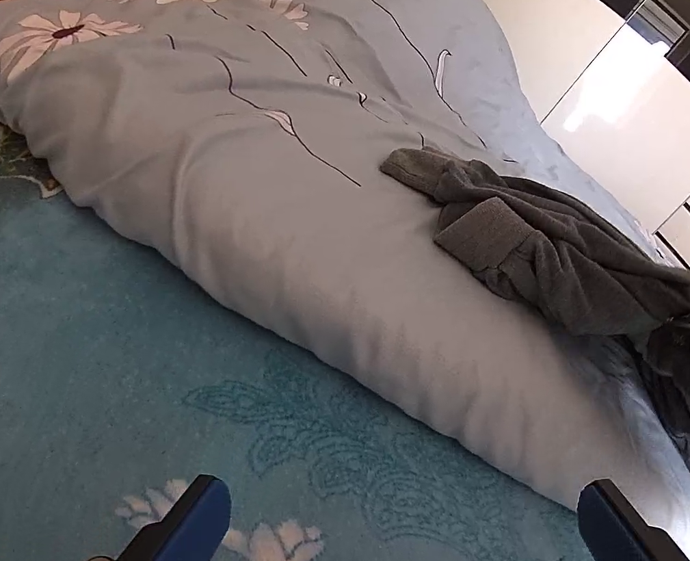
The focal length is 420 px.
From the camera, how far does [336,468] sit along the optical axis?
0.193 metres

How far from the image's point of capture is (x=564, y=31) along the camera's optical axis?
3.383 ft

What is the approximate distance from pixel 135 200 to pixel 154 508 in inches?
5.94

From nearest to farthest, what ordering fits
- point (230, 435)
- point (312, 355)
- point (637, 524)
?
1. point (637, 524)
2. point (230, 435)
3. point (312, 355)

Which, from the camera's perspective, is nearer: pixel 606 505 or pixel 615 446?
pixel 606 505

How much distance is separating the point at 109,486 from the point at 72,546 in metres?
0.033

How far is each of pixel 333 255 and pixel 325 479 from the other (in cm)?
11.4

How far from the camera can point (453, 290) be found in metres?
0.250

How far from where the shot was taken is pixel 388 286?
0.726ft

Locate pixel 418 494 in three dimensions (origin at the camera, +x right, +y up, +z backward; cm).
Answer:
(3.7, -11.2, -19.6)

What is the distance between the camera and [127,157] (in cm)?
20.2

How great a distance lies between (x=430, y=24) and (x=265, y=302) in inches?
22.45

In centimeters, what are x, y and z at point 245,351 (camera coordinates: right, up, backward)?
(-5.4, -3.7, -21.9)

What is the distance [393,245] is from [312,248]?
0.201 ft

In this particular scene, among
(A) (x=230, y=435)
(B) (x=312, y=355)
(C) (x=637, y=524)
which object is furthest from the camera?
(B) (x=312, y=355)

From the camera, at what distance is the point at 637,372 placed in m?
0.258

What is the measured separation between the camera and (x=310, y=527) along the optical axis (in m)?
0.167

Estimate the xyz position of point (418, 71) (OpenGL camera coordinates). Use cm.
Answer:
(9.3, 30.2, -53.7)

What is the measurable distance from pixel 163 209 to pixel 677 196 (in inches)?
61.91

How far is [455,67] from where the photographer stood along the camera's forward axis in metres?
0.579

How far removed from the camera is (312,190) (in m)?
0.260

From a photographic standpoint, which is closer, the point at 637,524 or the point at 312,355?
the point at 637,524

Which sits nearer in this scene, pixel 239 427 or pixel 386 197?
pixel 239 427
